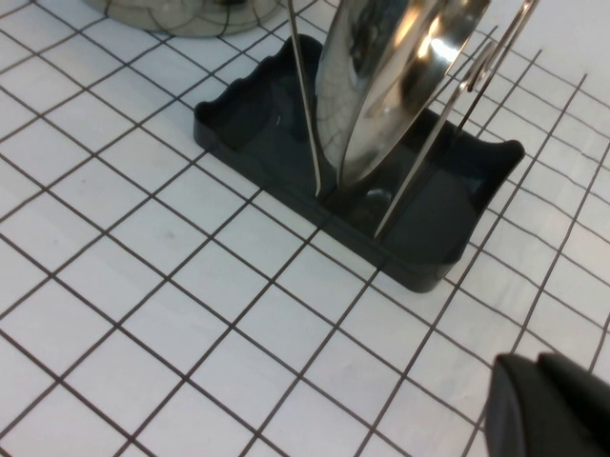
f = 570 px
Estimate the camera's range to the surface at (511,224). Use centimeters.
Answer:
42.9 cm.
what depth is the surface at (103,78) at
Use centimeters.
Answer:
41.9 cm.
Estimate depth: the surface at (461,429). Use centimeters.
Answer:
32.6 cm.
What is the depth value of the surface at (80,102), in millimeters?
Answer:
402 mm.
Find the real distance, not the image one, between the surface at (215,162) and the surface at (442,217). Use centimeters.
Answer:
16.7 cm.
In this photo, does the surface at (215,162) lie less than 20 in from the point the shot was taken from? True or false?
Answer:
True.
